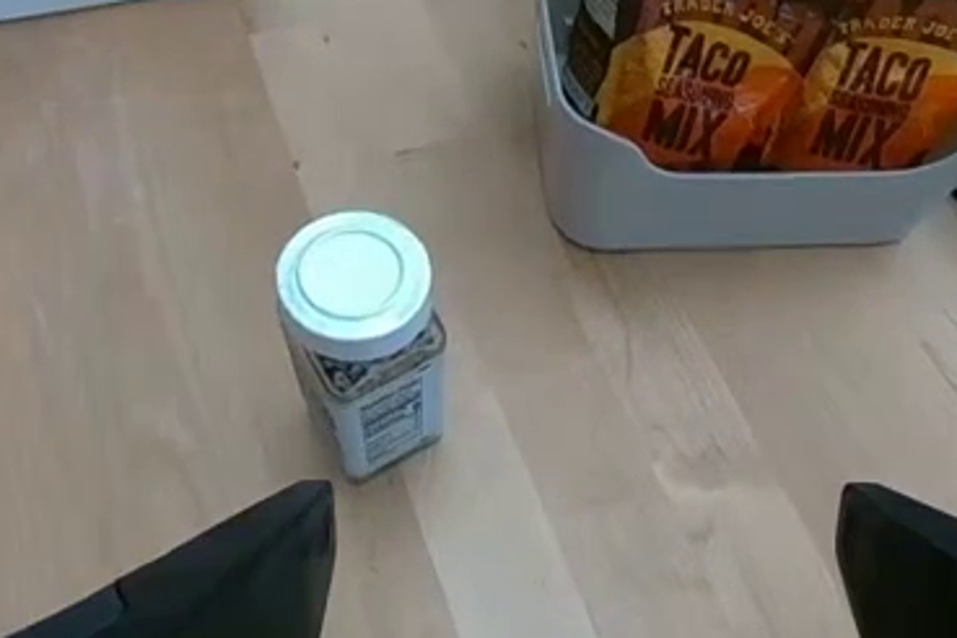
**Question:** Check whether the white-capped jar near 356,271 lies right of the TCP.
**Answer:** no

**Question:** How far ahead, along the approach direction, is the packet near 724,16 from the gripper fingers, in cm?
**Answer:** 24.5 centimeters

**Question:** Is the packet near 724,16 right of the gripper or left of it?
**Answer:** right

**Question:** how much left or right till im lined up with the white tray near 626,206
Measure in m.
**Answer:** 0.037 meters right

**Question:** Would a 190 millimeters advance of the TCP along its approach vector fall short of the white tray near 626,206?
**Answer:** yes

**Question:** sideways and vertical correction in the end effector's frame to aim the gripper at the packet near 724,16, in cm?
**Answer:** 7.0 centimeters right, 7.0 centimeters up

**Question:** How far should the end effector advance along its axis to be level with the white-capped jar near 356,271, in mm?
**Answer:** 139 millimeters

